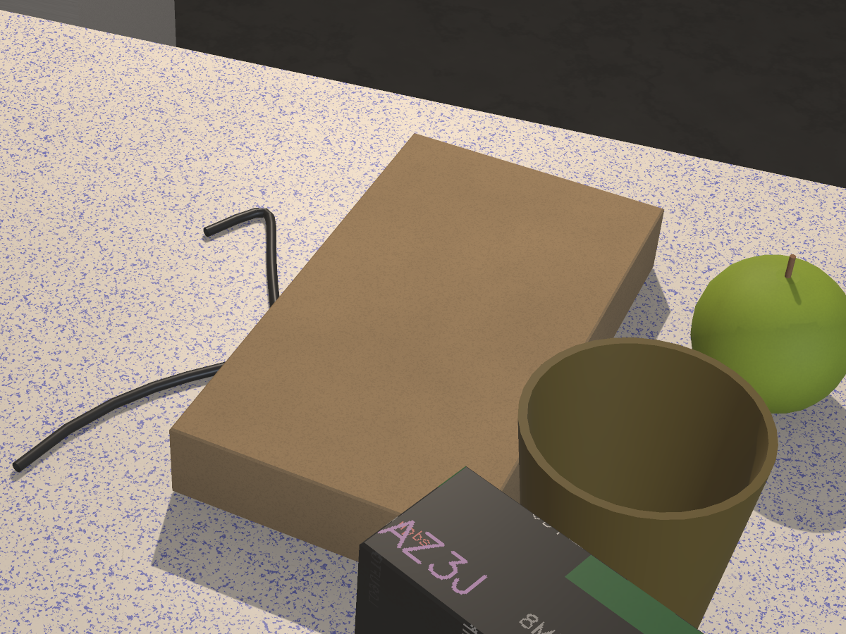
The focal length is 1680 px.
What's the range from the camera to the box at (410, 344), in inches?
~26.0 in

How far from the camera would you say pixel (543, 221) is, in inches?
~28.6 in

Depth reading at the cup at (646, 458), in inches?
~23.0 in

Straight-line distance, pixel (689, 150) to the box at (410, 344), in inches?
~52.4 in

Find the distance between pixel (689, 150) and the camera. Use inches.
~76.3 in

Please report the distance between the lens and pixel (379, 396). Use inches.
~25.1 in

